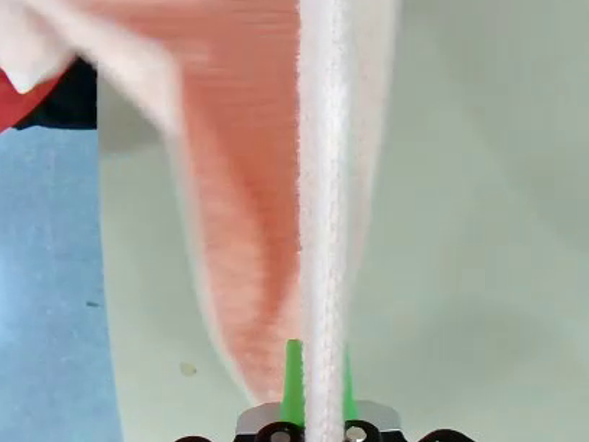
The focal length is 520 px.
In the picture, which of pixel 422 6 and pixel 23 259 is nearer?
pixel 422 6

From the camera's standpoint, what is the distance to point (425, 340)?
48.5cm

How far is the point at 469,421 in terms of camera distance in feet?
1.608

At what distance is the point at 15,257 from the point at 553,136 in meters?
1.828

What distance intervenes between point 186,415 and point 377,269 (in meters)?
0.288

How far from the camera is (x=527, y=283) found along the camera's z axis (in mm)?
449

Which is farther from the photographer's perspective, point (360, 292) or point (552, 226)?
point (360, 292)

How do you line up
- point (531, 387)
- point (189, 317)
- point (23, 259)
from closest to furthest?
point (531, 387)
point (189, 317)
point (23, 259)

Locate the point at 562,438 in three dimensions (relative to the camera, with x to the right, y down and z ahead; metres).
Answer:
(0.279, 0.229, 0.468)

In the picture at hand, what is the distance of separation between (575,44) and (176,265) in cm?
44.1

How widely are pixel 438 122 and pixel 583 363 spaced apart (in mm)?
277

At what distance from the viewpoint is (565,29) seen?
39.5 centimetres

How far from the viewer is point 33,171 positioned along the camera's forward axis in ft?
5.357

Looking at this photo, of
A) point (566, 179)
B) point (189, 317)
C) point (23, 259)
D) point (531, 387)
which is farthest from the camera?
point (23, 259)

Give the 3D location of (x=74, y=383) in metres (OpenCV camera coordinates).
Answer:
(-0.829, 0.601, 1.784)

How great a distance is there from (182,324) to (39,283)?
1.424m

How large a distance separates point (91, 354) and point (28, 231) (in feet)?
1.596

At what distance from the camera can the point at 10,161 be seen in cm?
165.5

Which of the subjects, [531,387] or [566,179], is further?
[531,387]

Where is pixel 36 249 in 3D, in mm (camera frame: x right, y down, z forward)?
(-909, 95, 1696)

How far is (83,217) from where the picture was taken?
5.289 ft

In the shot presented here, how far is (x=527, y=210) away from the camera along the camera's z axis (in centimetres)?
43.6

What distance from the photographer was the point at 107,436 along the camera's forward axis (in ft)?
5.907
